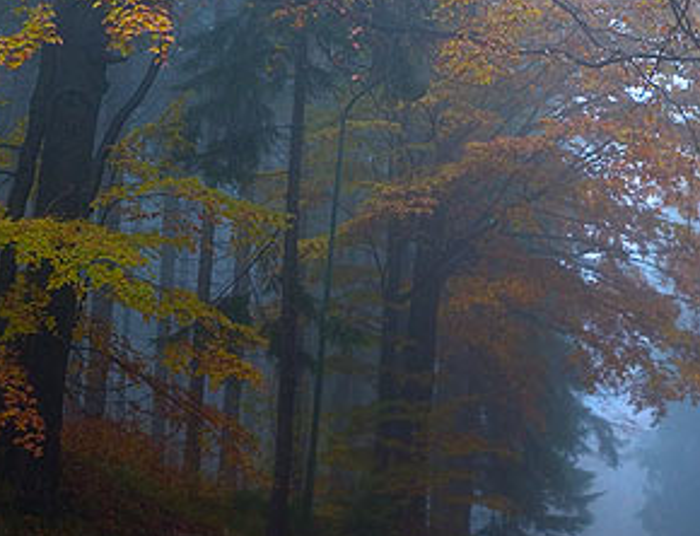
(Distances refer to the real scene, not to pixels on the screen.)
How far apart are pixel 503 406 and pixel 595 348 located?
292cm

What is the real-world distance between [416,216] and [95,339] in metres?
7.95

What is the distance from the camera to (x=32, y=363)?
43.2 ft

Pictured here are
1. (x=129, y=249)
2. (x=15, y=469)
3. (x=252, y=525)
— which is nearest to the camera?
(x=129, y=249)

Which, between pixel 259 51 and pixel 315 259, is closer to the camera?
pixel 259 51

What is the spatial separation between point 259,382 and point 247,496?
620cm

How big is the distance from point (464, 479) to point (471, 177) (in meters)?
5.56

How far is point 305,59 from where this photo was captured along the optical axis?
15370 millimetres

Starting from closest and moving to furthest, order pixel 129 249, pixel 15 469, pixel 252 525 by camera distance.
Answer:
pixel 129 249
pixel 15 469
pixel 252 525

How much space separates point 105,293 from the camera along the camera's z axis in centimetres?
1346

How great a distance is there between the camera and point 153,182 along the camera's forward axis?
1220 centimetres

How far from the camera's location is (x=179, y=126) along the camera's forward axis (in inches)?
576

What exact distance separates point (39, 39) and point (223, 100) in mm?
4206

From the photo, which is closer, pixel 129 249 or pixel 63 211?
pixel 129 249

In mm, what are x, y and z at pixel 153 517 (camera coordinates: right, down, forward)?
(-2782, 3552, 14764)

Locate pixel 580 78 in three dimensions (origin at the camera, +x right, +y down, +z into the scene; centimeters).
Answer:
(381, -312, 1691)

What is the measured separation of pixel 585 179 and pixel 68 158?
900 cm

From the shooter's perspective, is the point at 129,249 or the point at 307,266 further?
the point at 307,266

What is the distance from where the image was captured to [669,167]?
1511 centimetres

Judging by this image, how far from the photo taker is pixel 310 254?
17358mm

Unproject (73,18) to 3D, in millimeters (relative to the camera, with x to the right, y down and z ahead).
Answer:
(-3725, -3378, 14253)

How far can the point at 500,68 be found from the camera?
14.2m

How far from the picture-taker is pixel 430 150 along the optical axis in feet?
62.2
